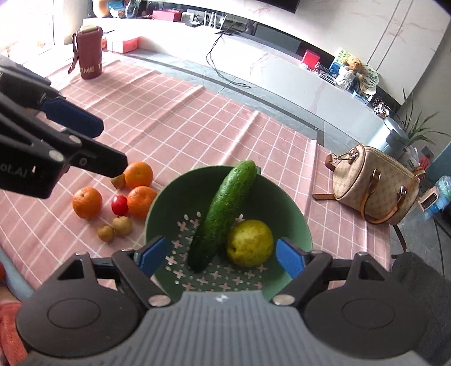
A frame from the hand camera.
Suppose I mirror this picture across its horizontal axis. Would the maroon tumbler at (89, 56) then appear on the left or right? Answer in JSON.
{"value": "left"}
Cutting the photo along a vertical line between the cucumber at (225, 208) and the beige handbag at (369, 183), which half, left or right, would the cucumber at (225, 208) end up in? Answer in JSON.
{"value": "left"}
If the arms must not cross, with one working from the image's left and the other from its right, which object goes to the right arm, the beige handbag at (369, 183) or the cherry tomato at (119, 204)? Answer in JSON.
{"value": "the beige handbag"}
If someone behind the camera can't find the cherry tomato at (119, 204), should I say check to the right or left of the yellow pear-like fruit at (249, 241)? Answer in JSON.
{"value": "left"}
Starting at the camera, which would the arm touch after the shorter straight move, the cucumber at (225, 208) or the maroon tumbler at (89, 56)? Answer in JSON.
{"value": "the cucumber"}
